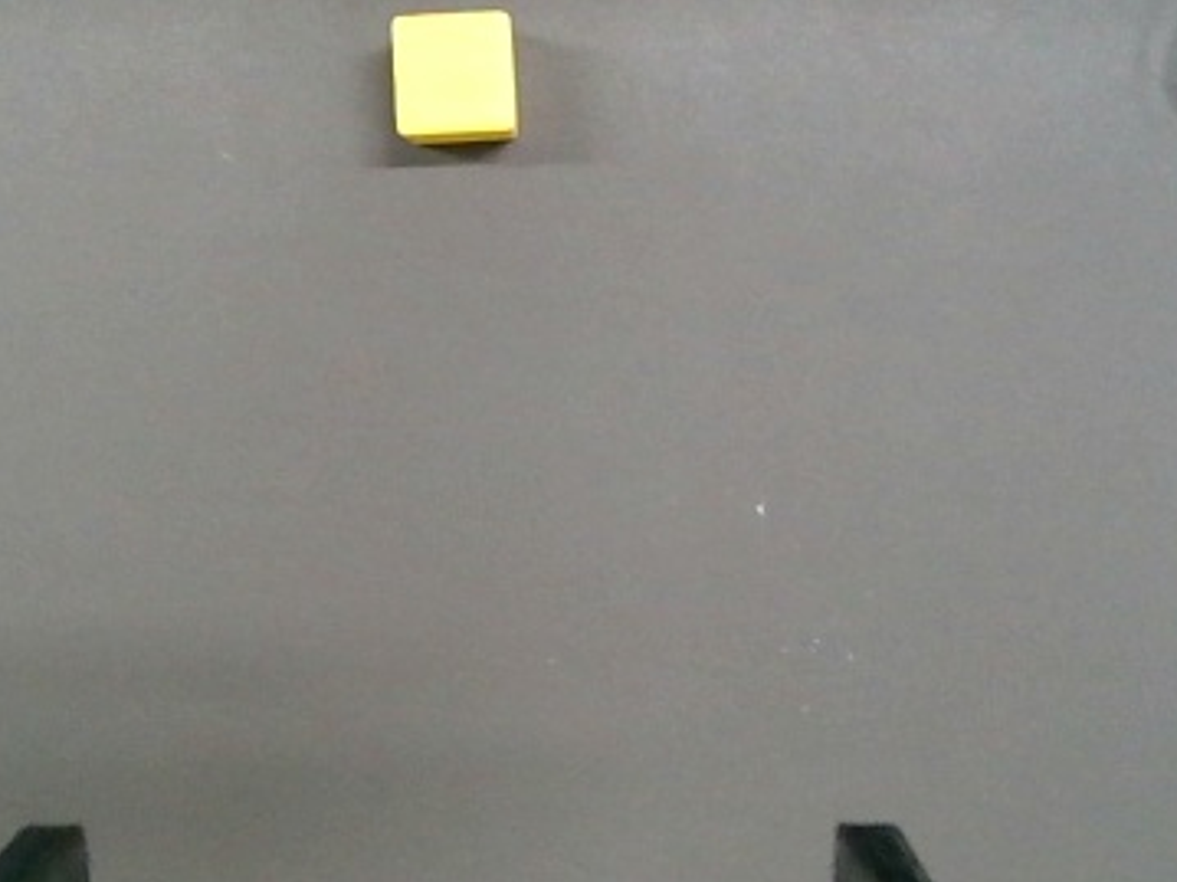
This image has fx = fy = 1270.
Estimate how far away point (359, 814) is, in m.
0.634
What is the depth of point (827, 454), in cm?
60.7
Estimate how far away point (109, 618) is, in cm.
62.3
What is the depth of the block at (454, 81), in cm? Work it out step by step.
Physical span: about 5.3 cm
Endpoints: (451, 16), (458, 143)
Span in the image = sqrt((458 - 451)^2 + (143 - 16)^2) = 127 px
Distance = focal length * physical span / span in the image = 1270 * 5.3 / 127 = 53.0 cm
